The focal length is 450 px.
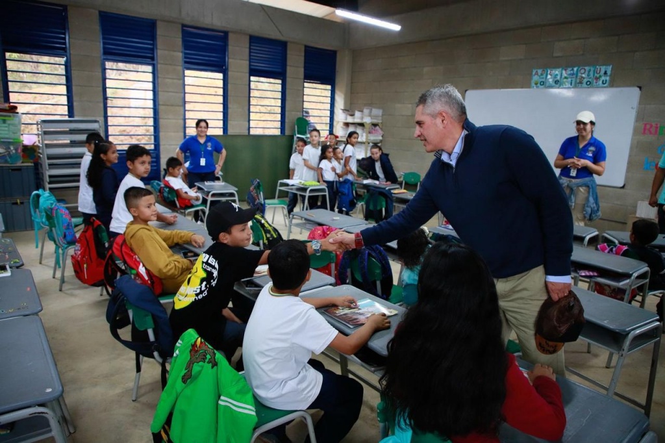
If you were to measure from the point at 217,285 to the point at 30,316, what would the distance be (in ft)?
2.44

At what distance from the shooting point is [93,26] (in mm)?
6672

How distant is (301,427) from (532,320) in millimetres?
1277

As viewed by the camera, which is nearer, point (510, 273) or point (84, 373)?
point (510, 273)

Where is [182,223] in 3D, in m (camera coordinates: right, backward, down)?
(-1.23, -3.65, 0.01)

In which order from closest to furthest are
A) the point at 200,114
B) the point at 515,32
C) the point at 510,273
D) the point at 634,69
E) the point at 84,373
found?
the point at 510,273 → the point at 84,373 → the point at 634,69 → the point at 515,32 → the point at 200,114

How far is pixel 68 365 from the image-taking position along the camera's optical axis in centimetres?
279

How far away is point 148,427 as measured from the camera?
2254 mm

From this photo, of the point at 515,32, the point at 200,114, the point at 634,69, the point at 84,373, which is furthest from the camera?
the point at 200,114

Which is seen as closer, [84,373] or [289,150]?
[84,373]

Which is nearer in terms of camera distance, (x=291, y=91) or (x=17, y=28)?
(x=17, y=28)

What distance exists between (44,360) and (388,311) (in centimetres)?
128

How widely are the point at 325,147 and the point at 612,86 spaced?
12.9ft

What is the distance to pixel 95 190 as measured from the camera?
3957 mm

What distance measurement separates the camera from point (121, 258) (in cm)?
267

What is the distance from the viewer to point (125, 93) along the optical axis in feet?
23.5

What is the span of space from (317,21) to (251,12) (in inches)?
58.6

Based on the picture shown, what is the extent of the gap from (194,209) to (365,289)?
10.5 ft

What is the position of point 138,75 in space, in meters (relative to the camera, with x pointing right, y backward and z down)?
(-3.15, -7.23, -2.36)

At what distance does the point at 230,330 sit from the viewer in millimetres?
2303

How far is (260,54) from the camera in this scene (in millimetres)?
8422

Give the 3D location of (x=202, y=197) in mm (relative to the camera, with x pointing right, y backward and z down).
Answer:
(-1621, -5582, -305)

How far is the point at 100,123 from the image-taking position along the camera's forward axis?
655 centimetres
